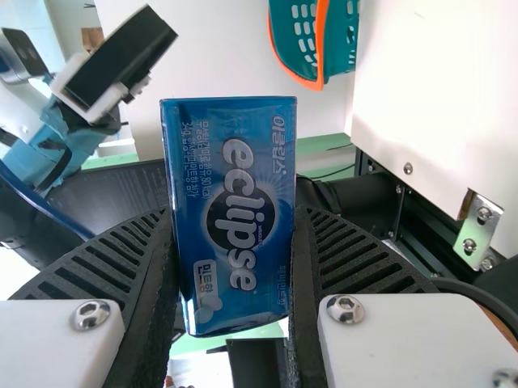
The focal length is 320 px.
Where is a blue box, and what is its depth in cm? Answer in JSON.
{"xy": [229, 145], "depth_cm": 9.1}
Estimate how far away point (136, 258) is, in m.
0.09
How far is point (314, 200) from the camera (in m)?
0.41
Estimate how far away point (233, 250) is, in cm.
9.9
